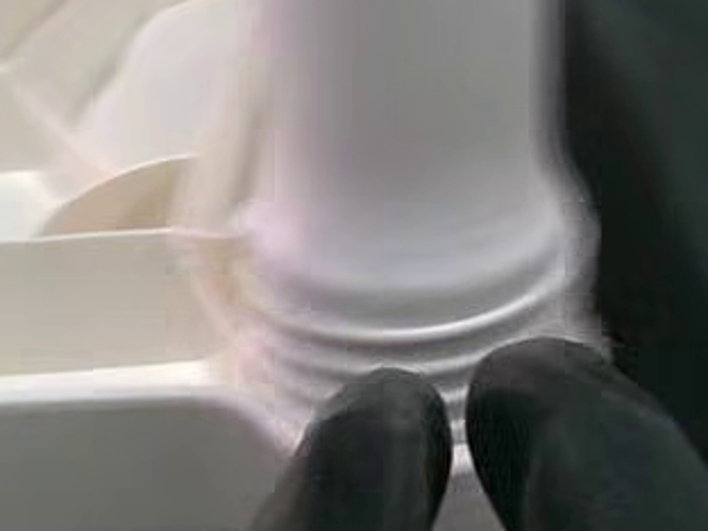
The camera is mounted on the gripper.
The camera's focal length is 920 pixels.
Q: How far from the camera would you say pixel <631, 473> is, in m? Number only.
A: 0.067
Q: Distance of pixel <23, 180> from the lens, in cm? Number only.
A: 27.2
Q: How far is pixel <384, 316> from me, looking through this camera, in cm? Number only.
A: 12.1
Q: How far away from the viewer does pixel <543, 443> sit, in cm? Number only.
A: 7.7
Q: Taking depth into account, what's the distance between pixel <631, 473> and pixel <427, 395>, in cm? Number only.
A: 2.3
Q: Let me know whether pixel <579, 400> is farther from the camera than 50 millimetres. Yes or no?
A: yes
